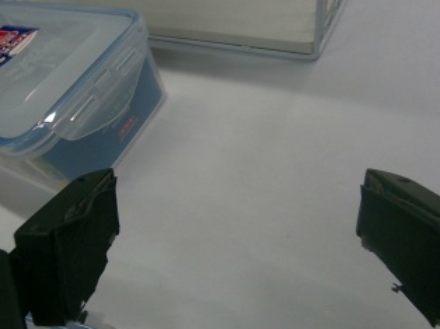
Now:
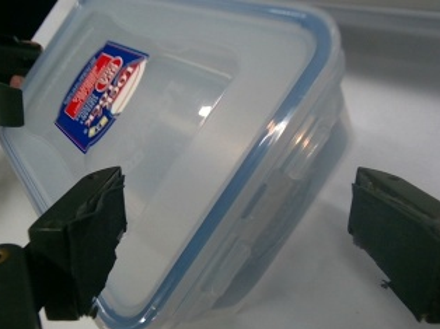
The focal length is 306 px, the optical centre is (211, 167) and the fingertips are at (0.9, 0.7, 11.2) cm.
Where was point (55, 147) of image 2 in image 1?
out of view
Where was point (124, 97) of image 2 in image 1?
[19, 47]
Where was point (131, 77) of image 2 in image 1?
[25, 39]
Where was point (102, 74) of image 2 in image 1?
[1, 39]
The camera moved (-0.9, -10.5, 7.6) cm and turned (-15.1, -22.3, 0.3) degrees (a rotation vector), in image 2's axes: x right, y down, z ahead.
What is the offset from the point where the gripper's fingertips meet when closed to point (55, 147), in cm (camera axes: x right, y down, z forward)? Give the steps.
Match in image 1: out of view, so can't triangulate
Depth ≈ 15.1 cm
Right of the camera = (x − centre x) × depth / focal length = (55 − 211) × 15.1 / 306 = -7.7 cm
Down from the camera = (y − centre y) × depth / focal length = (147 − 167) × 15.1 / 306 = -1.0 cm
From the fingertips = (right, down, depth) − fingertips = (-7.7, -1.0, 15.1) − (0.9, 0.7, 11.2) = (-8.6, -1.7, 3.9) cm
Between the fingers? no
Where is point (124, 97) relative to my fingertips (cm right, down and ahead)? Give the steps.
Match in image 1: (19, 47)
Lens distortion: small
Corrected for the turn = (19, 47) rotated by (15.1, 22.3, -0.3) degrees = (143, -30)
Parallax in y = -30 − 97 = -127 px
Pixels from centre = -30 − 167 = -197 px
Depth = (focal length × move down − pixels from centre × move ahead) / parallax = (306 × (-10.5) − (-197) × 7.6) / (-127) = (-3213 − (-1497.2)) / (-127) = -1715.8 / (-127) = 13.5 cm
Right of the camera = (x − centre x) × depth / focal length = (124 − 211) × 13.5 / 306 = -3.8 cm
Down from the camera = (y − centre y) × depth / focal length = (97 − 167) × 13.5 / 306 = -3.1 cm
From the fingertips = (right, down, depth) − fingertips = (-3.8, -3.1, 13.5) − (0.9, 0.7, 11.2) = (-4.7, -3.8, 2.3) cm
Between the fingers? no
